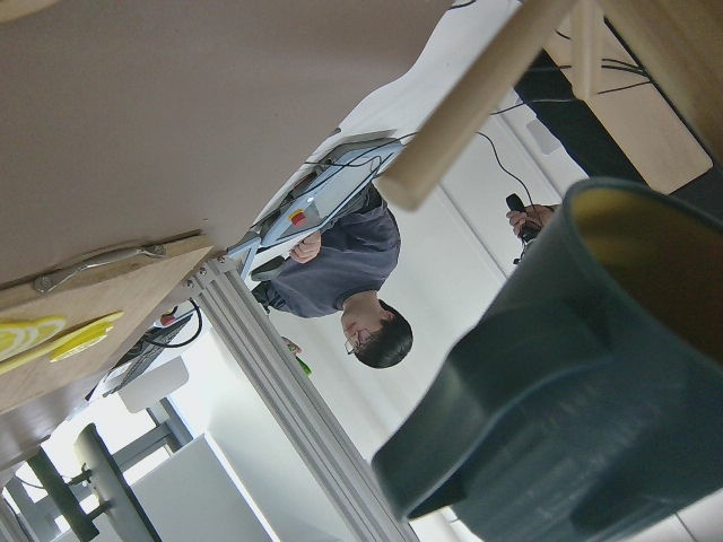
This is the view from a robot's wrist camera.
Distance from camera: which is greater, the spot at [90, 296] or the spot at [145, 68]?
the spot at [90, 296]
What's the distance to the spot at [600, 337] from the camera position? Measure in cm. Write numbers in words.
eleven centimetres
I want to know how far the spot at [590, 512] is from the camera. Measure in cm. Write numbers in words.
thirteen centimetres
